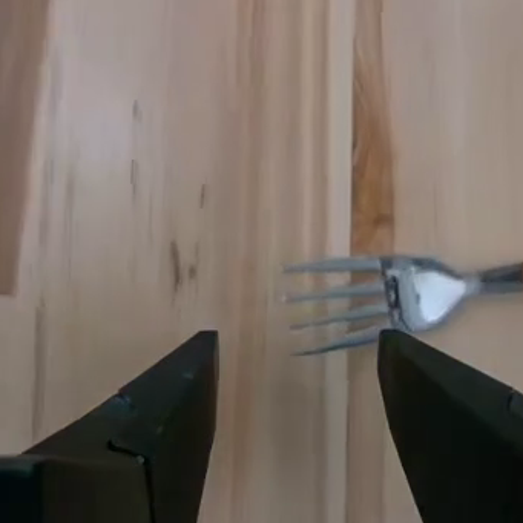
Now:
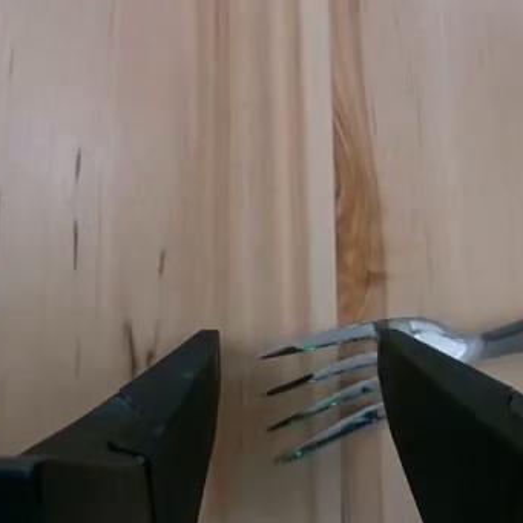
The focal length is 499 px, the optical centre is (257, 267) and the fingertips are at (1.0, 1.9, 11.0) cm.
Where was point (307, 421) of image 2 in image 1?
[321, 328]
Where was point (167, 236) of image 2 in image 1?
[208, 176]
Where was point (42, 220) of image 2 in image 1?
[107, 158]
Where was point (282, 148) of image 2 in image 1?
[308, 108]
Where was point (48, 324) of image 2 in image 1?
[112, 240]
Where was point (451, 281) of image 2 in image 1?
[453, 226]
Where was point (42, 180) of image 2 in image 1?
[107, 127]
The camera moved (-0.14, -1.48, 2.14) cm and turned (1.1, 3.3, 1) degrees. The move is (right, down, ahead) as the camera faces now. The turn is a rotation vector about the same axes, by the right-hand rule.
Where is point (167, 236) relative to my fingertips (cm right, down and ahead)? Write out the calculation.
Same point in image 1: (208, 176)
Lens distortion: small
Without the rotation = (208, 176) rotated by (-1.1, -3.3, -1) degrees = (177, 186)
Parallax in y = 186 - 236 = -50 px
Pixels from centre = 186 - 267 = -81 px
Depth = (focal length · move down - pixels from centre · move ahead) / parallax = (499 · (-1.48) - (-81) · 2.14) / (-50) = (-738.52 - (-173.34)) / (-50) = -565.18 / (-50) = 11.3 cm
Right of the camera = (x - centre x) · depth / focal length = (167 - 257) · 11.3 / 499 = -2.0 cm
Down from the camera = (y - centre y) · depth / focal length = (236 - 267) · 11.3 / 499 = -0.7 cm
From the fingertips = (right, down, depth) - fingertips = (-2.0, -0.7, 11.3) - (1.0, 1.9, 11.0) = (-3.0, -2.6, 0.3) cm
Is that point where the fingertips would close? no
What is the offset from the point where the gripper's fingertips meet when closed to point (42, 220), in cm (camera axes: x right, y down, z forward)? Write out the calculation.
Same point in image 1: (107, 158)
Lens distortion: small
Without the rotation = (107, 158) rotated by (-1.1, -3.3, -1) degrees = (74, 169)
Parallax in y = 169 - 220 = -51 px
Pixels from centre = 169 - 267 = -98 px
Depth = (focal length · move down - pixels from centre · move ahead) / parallax = (499 · (-1.48) - (-98) · 2.14) / (-51) = (-738.52 - (-209.72)) / (-51) = -528.8 / (-51) = 10.4 cm
Right of the camera = (x - centre x) · depth / focal length = (42 - 257) · 10.4 / 499 = -4.5 cm
Down from the camera = (y - centre y) · depth / focal length = (220 - 267) · 10.4 / 499 = -1.0 cm
From the fingertips = (right, down, depth) - fingertips = (-4.5, -1.0, 10.4) - (1.0, 1.9, 11.0) = (-5.5, -2.9, -0.6) cm
Is that point where the fingertips would close? no
